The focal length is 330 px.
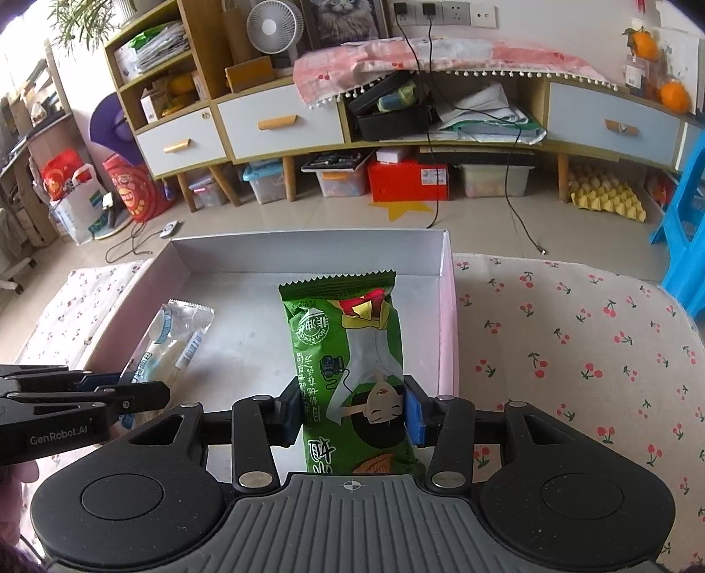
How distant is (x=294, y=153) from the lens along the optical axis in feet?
2.911

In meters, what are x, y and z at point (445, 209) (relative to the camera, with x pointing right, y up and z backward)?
(0.258, 0.266, -0.877)

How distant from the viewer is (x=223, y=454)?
0.170 meters

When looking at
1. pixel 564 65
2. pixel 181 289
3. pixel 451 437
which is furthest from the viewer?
pixel 564 65

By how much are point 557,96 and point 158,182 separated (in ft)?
4.846

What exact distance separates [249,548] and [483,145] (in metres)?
0.906

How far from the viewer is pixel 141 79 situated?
730 millimetres

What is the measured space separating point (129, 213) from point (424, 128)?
1.405 m

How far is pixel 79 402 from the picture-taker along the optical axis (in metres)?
0.113

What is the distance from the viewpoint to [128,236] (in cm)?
116.7

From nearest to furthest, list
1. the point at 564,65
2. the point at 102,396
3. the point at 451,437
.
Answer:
the point at 451,437 → the point at 102,396 → the point at 564,65

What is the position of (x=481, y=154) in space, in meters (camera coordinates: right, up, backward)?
(0.341, 0.398, -0.765)

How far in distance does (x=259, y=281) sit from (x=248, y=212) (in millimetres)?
880

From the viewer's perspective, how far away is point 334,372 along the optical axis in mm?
117

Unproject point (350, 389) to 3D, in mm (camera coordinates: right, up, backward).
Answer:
(-1, -31, -116)

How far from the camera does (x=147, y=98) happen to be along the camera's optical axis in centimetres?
79.5

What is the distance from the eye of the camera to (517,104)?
28.83 inches

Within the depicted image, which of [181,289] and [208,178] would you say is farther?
[208,178]

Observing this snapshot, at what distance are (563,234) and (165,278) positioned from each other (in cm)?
88.6

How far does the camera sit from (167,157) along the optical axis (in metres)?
0.941

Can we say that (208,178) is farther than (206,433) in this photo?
Yes

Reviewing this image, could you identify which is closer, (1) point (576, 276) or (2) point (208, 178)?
(1) point (576, 276)

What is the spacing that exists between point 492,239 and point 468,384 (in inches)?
26.49
